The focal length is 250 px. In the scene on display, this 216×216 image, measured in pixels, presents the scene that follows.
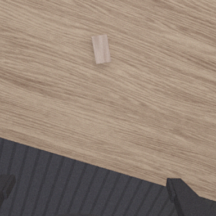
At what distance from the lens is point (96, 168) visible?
1246 mm

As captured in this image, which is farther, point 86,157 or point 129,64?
point 86,157

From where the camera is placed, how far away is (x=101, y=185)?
1.285 metres

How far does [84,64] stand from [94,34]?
49 millimetres

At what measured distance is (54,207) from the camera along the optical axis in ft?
4.412

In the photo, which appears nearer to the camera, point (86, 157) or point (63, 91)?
point (63, 91)

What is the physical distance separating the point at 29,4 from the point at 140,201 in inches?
46.69

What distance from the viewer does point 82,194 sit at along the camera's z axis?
4.292ft

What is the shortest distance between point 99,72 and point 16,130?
183 millimetres

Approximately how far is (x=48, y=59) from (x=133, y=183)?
3.342ft

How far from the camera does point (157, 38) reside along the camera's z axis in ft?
1.264

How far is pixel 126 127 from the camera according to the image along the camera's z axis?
44.5cm

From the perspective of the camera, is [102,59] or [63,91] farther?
[63,91]

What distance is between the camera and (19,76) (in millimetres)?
410

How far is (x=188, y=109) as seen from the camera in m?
0.431

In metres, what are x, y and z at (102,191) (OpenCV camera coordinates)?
(-0.031, 0.432, 1.300)

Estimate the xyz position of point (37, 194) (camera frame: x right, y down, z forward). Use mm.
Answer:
(-368, 450, 1310)
